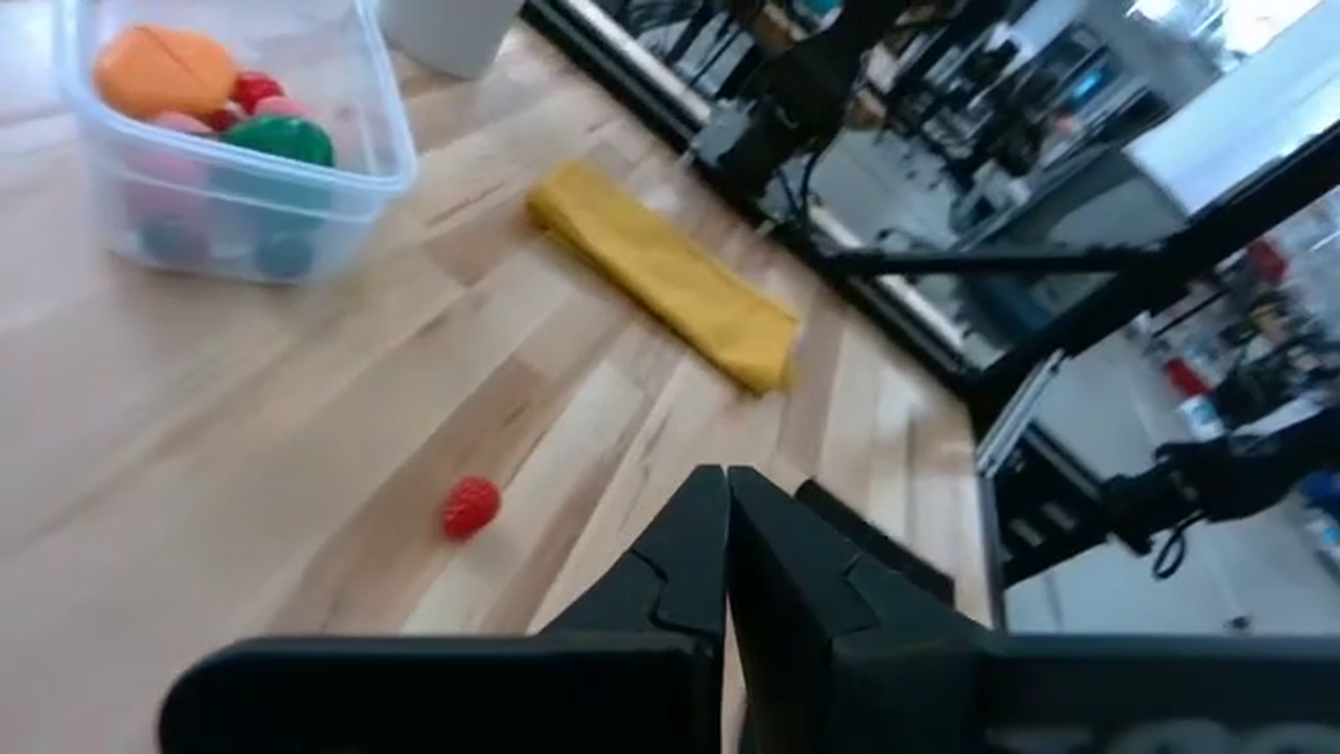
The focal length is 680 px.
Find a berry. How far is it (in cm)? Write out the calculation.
Position in the image: (470, 505)
Edges: (443, 533), (495, 481)
Apparent size = sqrt((495 - 443)^2 + (533 - 481)^2) = 74 px
Actual size ≈ 3.1 cm
Distance = focal length * actual size / apparent size = 680 * 3.1 / 74 = 28.5 cm
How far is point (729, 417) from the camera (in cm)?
48.0
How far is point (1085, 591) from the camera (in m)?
2.853
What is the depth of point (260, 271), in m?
0.312
